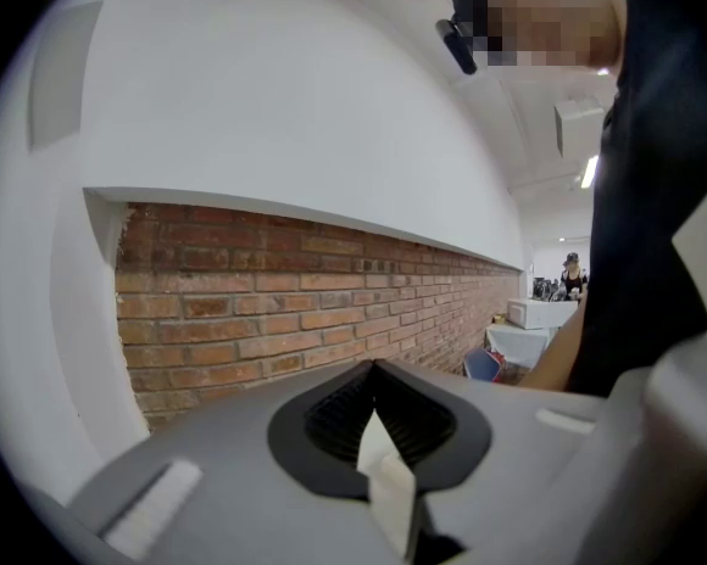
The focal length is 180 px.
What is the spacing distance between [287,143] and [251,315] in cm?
42.8

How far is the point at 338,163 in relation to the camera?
1.369 feet

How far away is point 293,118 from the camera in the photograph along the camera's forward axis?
33.8 cm

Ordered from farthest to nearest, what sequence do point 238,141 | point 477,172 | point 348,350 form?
point 477,172, point 348,350, point 238,141

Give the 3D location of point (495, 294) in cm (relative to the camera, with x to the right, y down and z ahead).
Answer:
(164.4, 15.3, 179.0)

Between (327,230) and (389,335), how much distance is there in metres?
0.48

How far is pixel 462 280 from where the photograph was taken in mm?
1181

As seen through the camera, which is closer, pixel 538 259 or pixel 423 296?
pixel 423 296

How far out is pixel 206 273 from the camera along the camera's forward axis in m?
0.38

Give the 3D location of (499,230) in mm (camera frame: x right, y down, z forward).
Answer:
(1435, -504, 1459)

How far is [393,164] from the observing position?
53.6cm

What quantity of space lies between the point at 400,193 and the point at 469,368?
1025 millimetres

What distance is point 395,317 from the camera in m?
0.76

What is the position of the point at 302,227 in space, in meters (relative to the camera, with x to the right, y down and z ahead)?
(-0.153, -0.165, 0.527)

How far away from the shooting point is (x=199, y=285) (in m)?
0.37

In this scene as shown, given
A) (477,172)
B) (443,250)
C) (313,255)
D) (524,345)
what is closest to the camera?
(313,255)

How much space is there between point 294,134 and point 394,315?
708 millimetres

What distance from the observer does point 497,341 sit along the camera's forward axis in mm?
1466

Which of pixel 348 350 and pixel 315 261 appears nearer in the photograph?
pixel 315 261

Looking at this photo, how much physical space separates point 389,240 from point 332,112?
0.50 m

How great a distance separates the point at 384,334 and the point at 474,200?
1077 millimetres

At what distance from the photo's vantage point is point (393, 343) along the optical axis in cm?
75.3

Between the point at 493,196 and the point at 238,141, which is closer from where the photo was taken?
the point at 238,141
